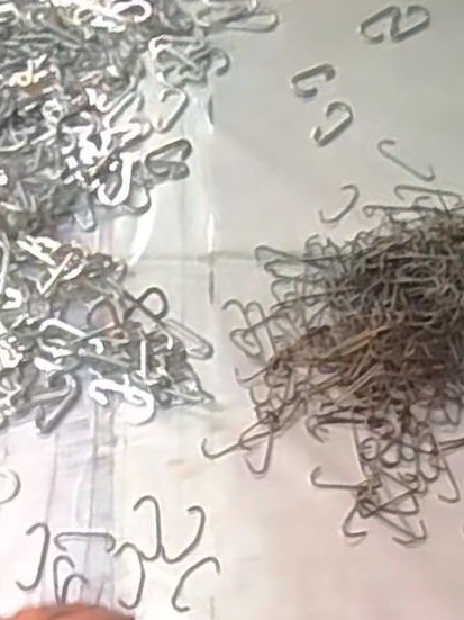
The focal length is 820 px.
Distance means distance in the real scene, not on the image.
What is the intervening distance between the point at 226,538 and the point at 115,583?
0.061 meters

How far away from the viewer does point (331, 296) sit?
1.545ft

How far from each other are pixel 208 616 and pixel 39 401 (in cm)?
14.5

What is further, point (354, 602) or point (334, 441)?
point (334, 441)

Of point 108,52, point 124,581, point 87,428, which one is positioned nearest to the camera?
point 124,581

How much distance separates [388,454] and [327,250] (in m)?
0.127

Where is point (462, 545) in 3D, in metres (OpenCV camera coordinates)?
(0.119, 0.122, 0.412)

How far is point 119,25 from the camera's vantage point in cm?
57.5

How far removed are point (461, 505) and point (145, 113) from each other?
0.311 meters

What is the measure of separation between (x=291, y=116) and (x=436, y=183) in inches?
4.05

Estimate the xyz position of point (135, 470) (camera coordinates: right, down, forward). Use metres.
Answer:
(-0.051, 0.084, 0.420)

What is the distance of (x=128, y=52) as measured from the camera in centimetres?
56.5

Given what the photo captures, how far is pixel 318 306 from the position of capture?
0.473 m

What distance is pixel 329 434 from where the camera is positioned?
439 mm

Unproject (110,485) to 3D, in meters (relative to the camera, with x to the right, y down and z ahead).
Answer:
(-0.063, 0.091, 0.414)

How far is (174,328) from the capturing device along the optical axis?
465 millimetres

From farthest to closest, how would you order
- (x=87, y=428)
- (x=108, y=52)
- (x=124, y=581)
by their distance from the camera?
(x=108, y=52) → (x=87, y=428) → (x=124, y=581)

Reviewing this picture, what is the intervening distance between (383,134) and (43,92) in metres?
0.218

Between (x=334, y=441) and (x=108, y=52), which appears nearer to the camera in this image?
(x=334, y=441)

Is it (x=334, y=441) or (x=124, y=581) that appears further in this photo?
(x=334, y=441)

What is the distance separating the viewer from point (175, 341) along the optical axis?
460 millimetres

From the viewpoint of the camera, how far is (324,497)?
41.7 centimetres

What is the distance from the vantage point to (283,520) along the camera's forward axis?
0.412 meters
